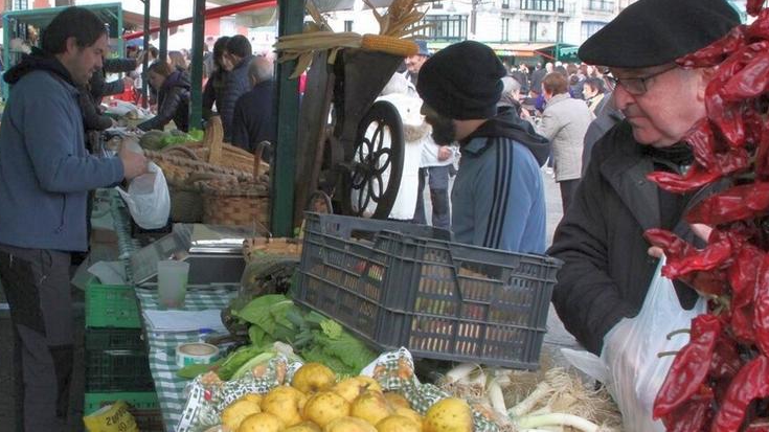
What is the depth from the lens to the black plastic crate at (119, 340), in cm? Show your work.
Edge pixels: (84, 340), (145, 341)
Actual size parallel to the image plane ≈ 29.4 cm
Size in the image = √((145 - 84)² + (341 - 340)²) = 61 px
Focal length ≈ 930 px
Distance from the camera = focal length · actual size / size in the image = 930 · 29.4 / 61 = 448.2 cm
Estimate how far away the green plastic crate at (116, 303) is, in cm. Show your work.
Edge pixels: (84, 303), (138, 303)
Actual size parallel to the image plane ≈ 26.1 cm
Size in the image = 138 - 84 = 54 px
Distance from the camera = focal length · actual size / size in the image = 930 · 26.1 / 54 = 449.5 cm
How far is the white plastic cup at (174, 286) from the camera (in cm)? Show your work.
Edge pixels: (172, 259), (172, 308)
Actual size parallel to the image plane ≈ 19.8 cm
Size in the image = 308 - 259 = 49 px
Distance from the camera = focal length · actual size / size in the image = 930 · 19.8 / 49 = 375.8 cm
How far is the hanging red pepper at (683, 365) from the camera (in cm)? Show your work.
Edge pixels: (699, 315), (672, 431)
Actual size parallel to the image plane ≈ 18.8 cm
Size in the image = √((699 - 672)² + (431 - 315)²) = 119 px
Distance from the camera = focal length · actual size / size in the image = 930 · 18.8 / 119 = 146.9 cm
